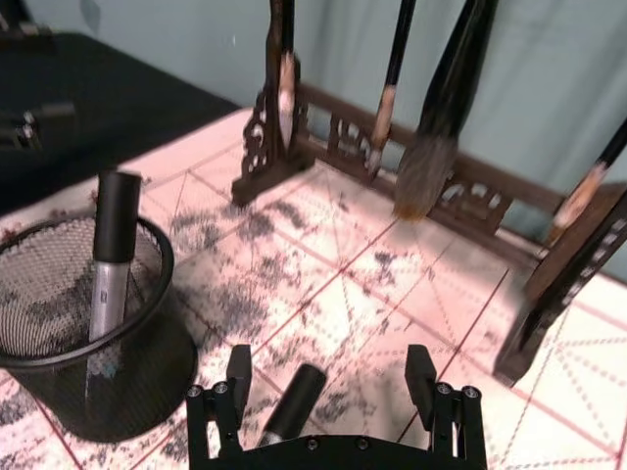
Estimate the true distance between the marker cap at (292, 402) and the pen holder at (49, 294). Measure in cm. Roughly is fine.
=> 18 cm
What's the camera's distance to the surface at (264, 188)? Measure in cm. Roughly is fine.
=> 36 cm
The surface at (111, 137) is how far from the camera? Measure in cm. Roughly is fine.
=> 42 cm
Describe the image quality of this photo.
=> The photo is somewhat soft and grainy, with a pinkish glow on the bright tabletop.
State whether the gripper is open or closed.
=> It is open.
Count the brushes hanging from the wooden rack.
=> There are four brushes hanging from the rack.
